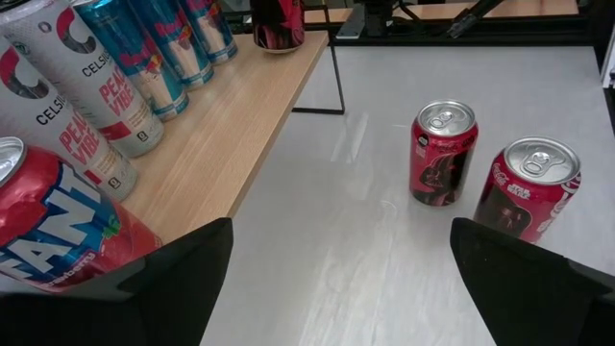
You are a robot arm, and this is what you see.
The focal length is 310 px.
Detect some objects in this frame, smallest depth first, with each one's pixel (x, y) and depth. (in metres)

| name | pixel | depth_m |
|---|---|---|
| red Tango can | [59, 232] | 0.154 |
| white Celsius can | [33, 111] | 0.216 |
| white Celsius can | [49, 34] | 0.232 |
| red Coca-Cola can | [530, 181] | 0.251 |
| blue Red Bull can | [113, 22] | 0.280 |
| red Coca-Cola can | [445, 133] | 0.297 |
| wooden shelf | [206, 162] | 0.305 |
| blue Red Bull can | [165, 20] | 0.329 |
| red Tango can | [279, 25] | 0.359 |
| blue Red Bull can | [208, 21] | 0.378 |

